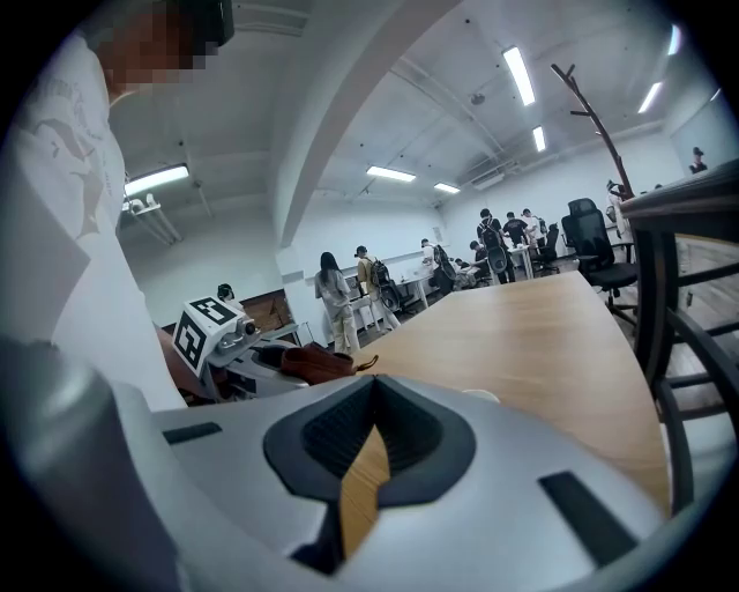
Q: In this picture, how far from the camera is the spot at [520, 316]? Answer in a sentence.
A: The estimated depth of the spot at [520, 316] from the camera is 413 mm.
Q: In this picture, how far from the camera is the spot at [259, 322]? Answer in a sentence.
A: The estimated depth of the spot at [259, 322] from the camera is 2380 mm.
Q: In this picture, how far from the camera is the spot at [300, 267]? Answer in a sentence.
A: The estimated depth of the spot at [300, 267] from the camera is 2781 mm.
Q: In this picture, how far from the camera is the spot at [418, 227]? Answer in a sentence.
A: The estimated depth of the spot at [418, 227] from the camera is 4508 mm.
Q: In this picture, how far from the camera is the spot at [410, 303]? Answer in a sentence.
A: The estimated depth of the spot at [410, 303] from the camera is 4026 mm.
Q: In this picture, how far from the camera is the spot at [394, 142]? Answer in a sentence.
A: The estimated depth of the spot at [394, 142] from the camera is 2373 mm.
